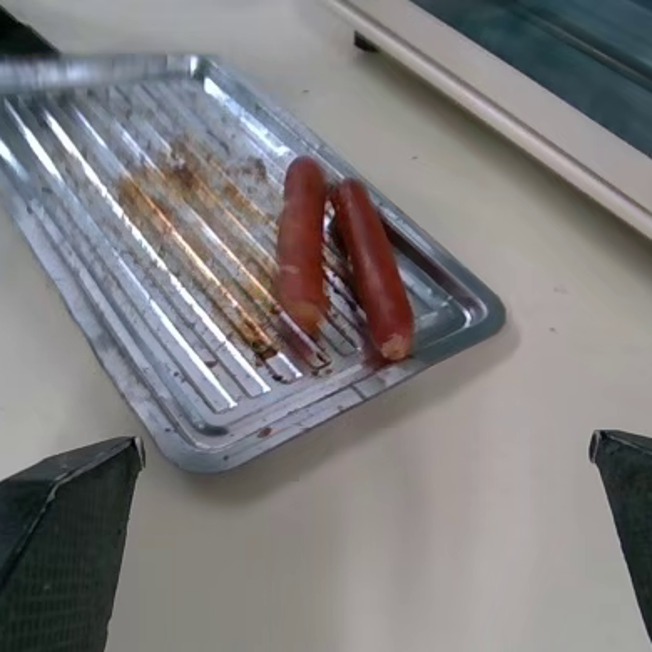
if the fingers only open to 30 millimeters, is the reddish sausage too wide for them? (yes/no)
no

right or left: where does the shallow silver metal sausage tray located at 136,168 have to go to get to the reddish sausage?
right

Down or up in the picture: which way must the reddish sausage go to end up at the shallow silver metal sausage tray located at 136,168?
up

